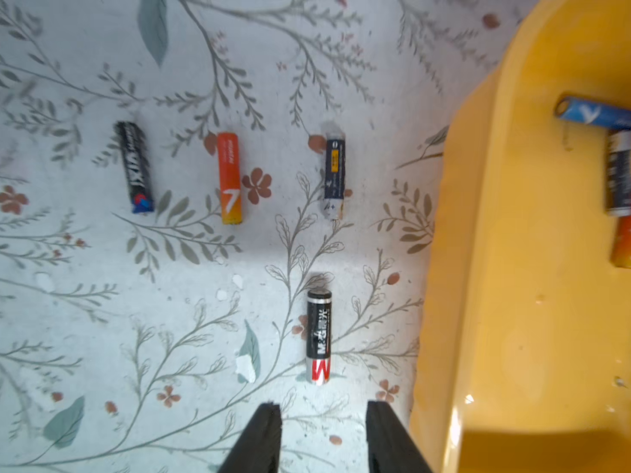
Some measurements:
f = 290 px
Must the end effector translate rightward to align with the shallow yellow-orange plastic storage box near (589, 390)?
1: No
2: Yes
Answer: 2
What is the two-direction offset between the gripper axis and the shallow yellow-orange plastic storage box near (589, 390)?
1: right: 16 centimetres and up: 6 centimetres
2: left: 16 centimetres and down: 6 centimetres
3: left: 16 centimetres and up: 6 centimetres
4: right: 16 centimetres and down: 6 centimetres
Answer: 4
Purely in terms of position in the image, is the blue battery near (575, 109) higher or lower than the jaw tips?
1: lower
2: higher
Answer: 2
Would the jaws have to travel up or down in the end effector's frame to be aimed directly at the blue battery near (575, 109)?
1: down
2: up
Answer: 2
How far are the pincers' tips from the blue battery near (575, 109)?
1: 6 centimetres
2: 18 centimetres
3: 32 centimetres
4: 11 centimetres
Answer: 2
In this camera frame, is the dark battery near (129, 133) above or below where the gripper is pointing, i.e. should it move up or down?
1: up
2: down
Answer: 1
